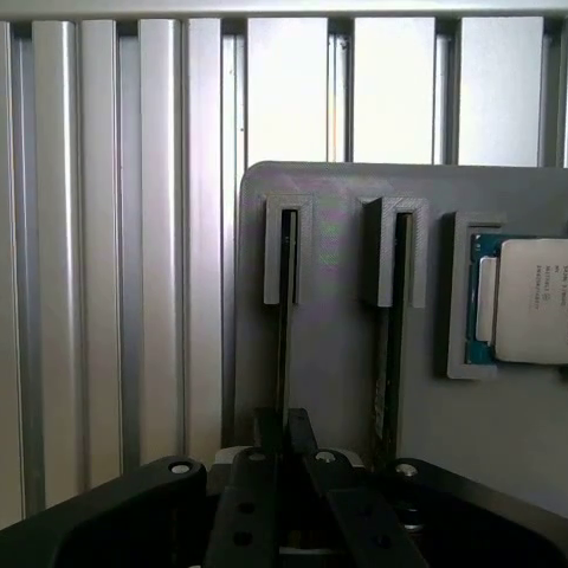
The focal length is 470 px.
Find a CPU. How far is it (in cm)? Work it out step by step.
Location: (550, 295)
Opposite edges: (543, 365), (546, 238)
Apparent span = √((546 - 543)² + (365 - 238)²) = 127 px
Physical span ≈ 4.3 cm
Depth = focal length · physical span / apparent span = 470 · 4.3 / 127 = 15.9 cm
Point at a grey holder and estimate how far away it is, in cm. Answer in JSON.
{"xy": [339, 295], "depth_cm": 17.1}
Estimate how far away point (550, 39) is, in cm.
17.7
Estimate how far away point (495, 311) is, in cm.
15.7
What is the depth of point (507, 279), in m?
0.16
